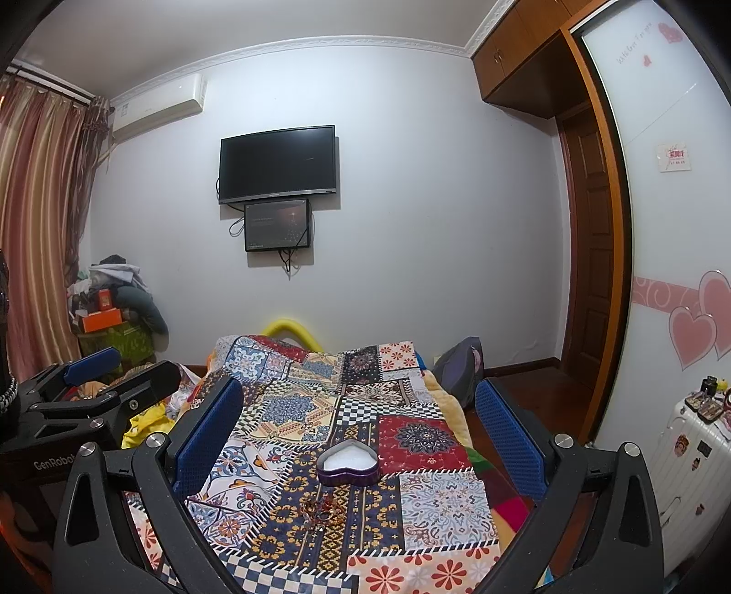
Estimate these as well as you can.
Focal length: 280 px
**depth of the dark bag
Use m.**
Roughly 1.57 m.

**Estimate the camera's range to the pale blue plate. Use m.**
No pale blue plate in this image.

